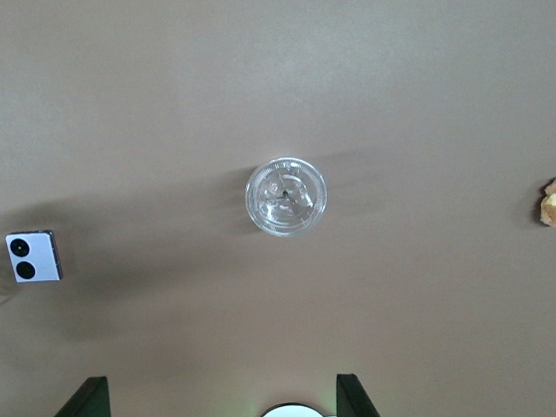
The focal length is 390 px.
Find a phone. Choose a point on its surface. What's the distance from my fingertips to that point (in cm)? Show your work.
Where the fingertips would meet: pixel (223, 381), depth ~ 16.4 cm
Phone: pixel (32, 249), depth ~ 62.2 cm
Ahead = object depth - fingertip depth = 62.2 - 16.4 = 45.8 cm
Right of the fingertips ~ -34.0 cm
Down from the fingertips ~ -4.5 cm
Distance = sqrt(ahead**2 + right**2 + down**2) = sqrt(45.8**2 + (-34.0)**2 + (-4.5)**2) = 57.2 cm
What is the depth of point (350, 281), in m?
0.65
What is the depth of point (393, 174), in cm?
59.3
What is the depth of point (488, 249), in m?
0.63
